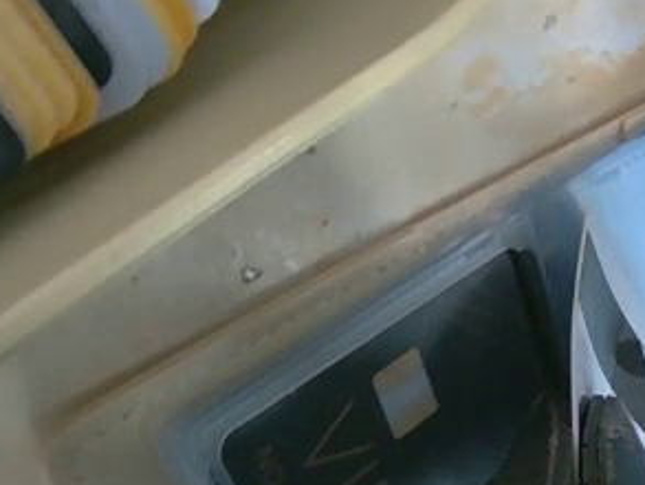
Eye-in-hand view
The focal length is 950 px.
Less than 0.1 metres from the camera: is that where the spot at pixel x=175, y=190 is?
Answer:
yes
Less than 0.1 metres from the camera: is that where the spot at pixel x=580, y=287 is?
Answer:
no
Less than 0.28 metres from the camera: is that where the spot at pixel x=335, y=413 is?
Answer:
yes
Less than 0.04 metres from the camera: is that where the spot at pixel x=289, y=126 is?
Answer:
no
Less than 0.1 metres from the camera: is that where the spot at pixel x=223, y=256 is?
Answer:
no
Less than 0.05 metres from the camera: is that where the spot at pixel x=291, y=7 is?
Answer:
no
